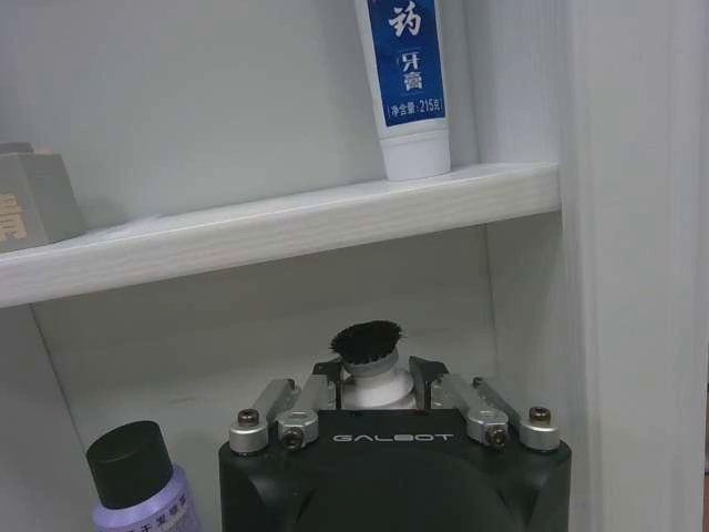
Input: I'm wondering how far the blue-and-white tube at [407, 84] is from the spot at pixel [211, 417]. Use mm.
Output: ~221 millimeters
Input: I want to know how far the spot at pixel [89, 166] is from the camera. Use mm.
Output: ~225 millimeters
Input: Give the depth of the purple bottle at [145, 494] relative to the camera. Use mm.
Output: ~213 millimeters
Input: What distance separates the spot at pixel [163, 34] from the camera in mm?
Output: ~212 millimeters
